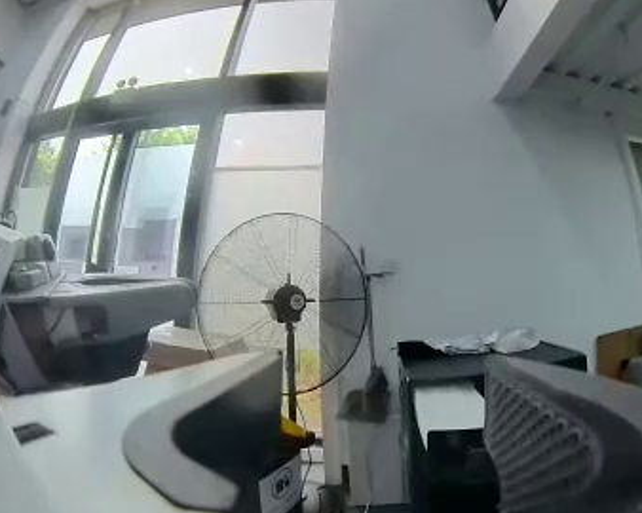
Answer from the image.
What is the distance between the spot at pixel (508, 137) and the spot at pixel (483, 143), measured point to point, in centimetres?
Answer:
about 20 cm
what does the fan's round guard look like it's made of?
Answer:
it looks like thin metal wire.
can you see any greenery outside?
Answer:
yes, there are some green leaves visible through the glass.
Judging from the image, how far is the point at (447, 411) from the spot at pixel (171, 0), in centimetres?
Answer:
about 435 cm
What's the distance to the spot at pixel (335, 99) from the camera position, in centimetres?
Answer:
about 169 cm
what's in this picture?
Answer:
a bright room with tall windows, a big round fan on a stand, some grey and white equipment, and a dark cabinet with crumpled white stuff on top.
